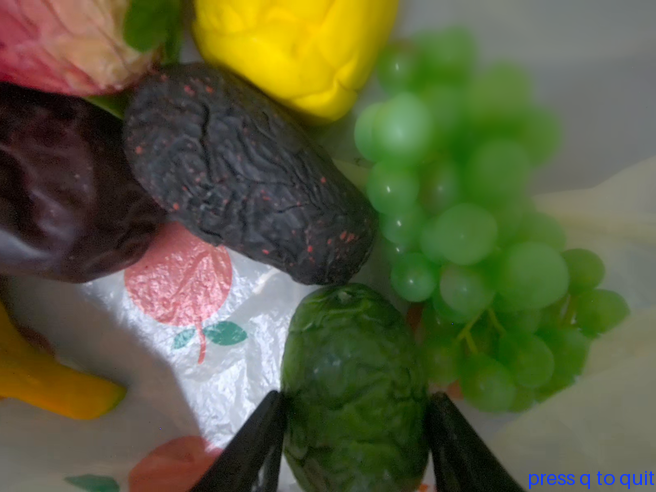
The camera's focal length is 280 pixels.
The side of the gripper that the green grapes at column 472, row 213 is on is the right.
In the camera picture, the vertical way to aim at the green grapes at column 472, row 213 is up.
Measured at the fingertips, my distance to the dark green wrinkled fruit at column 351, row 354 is 2.1 centimeters.
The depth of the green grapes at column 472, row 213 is 8.3 centimeters.
